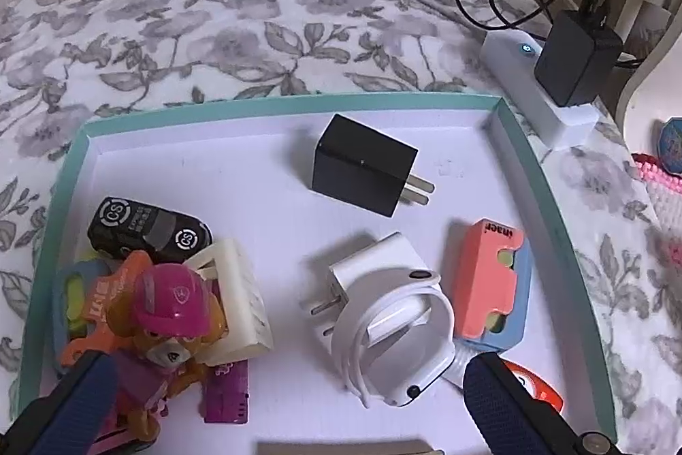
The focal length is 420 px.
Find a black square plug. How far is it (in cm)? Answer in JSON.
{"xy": [363, 165], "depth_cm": 20.7}
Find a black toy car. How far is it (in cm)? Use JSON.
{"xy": [146, 228], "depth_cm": 20.5}
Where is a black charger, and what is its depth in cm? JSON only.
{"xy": [577, 57], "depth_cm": 20.8}
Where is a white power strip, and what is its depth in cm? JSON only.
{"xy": [532, 101], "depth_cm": 26.3}
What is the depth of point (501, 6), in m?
0.364
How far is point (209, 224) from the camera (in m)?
0.236
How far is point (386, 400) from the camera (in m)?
0.176
